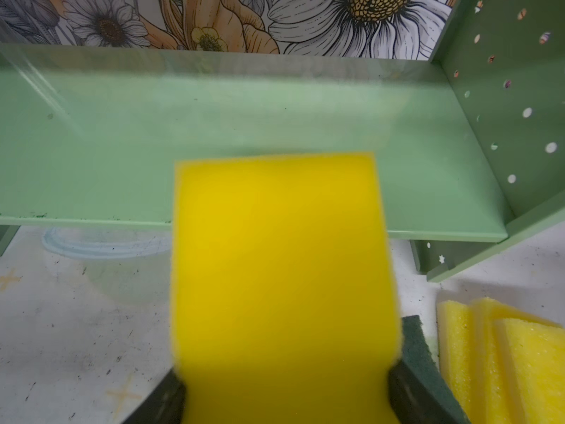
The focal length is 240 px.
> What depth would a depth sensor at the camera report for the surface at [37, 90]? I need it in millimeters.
228 mm
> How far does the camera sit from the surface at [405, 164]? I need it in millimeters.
184 mm
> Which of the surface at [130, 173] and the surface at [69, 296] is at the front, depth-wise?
the surface at [130, 173]
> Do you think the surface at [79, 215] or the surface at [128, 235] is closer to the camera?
the surface at [79, 215]
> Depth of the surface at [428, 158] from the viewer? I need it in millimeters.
187 mm
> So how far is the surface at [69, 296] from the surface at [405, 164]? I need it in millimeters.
358 mm
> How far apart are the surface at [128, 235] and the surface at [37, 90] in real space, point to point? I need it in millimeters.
157 mm
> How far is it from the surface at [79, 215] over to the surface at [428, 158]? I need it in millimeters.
261 mm
